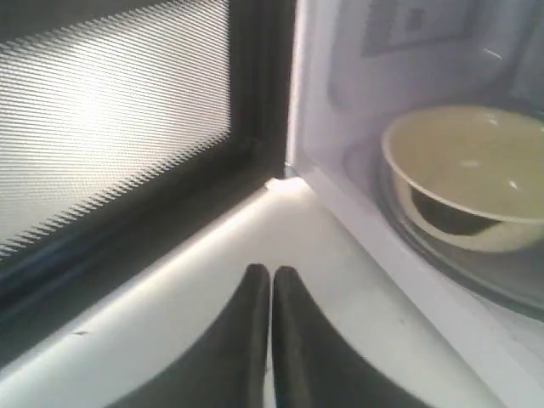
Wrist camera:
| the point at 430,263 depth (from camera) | 26.2 centimetres |
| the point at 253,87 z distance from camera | 37.6 centimetres |
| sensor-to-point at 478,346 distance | 23.7 centimetres |
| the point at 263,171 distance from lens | 40.6 centimetres |
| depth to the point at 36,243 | 29.6 centimetres |
